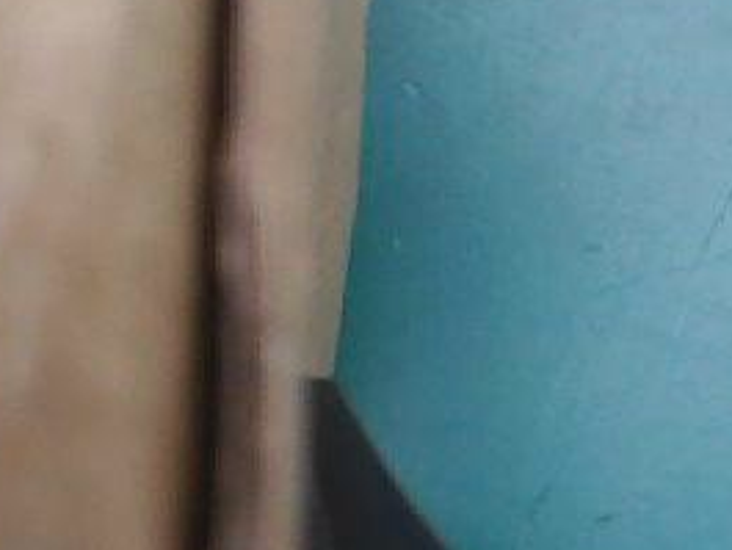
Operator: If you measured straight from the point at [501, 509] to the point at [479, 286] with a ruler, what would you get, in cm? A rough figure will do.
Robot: Roughly 5 centimeters in a straight line.
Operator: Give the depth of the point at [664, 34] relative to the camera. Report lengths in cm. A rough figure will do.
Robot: Roughly 27 centimeters from the viewpoint.
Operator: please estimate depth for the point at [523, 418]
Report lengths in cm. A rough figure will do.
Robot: Depth: 29 centimeters.
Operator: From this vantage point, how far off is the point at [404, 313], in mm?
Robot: 282 millimeters or so.
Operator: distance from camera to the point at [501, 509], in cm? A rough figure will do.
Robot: Its depth is about 29 centimeters.
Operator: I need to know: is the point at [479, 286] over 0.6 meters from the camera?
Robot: No
